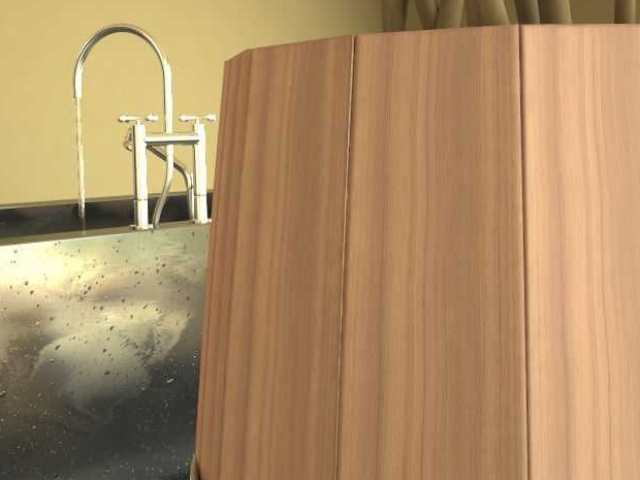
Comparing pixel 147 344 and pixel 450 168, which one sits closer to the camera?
pixel 450 168

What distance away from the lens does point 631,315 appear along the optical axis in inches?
10.5

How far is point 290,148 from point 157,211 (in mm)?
1813

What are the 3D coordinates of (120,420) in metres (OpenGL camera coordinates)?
(-0.43, -0.38, -1.94)

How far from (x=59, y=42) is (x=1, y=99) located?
521 millimetres

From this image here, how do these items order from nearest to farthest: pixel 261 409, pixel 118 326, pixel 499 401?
pixel 499 401, pixel 261 409, pixel 118 326

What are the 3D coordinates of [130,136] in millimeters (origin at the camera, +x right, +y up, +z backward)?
(-456, 248, -2168)

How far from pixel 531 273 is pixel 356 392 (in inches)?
2.4

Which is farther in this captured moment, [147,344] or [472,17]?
[147,344]

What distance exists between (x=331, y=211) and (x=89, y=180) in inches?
218

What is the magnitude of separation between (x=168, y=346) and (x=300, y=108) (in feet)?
5.84

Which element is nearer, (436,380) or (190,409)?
(436,380)

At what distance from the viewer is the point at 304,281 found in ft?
0.93

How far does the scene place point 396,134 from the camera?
27 cm

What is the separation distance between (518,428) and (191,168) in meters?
5.98

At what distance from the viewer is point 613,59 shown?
10.5 inches

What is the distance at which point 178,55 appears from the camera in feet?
19.7

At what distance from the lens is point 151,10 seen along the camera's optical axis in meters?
5.83

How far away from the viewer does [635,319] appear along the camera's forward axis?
267mm

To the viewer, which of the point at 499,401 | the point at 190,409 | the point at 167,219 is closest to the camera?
the point at 499,401

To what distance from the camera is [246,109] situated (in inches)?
12.0

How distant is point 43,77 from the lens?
5.33 meters

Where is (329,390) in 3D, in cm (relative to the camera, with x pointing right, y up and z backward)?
(0, -4, -27)
